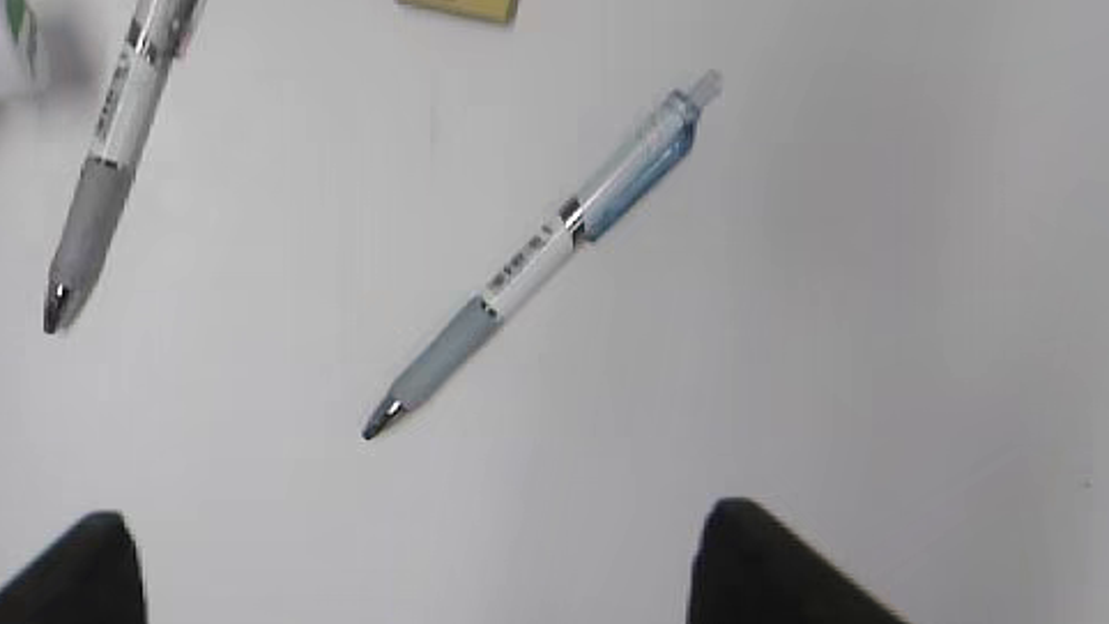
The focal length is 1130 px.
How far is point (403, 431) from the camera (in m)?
0.34
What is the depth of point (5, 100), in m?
0.30
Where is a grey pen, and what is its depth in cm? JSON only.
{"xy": [663, 137], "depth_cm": 31.9}
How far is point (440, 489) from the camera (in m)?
0.34
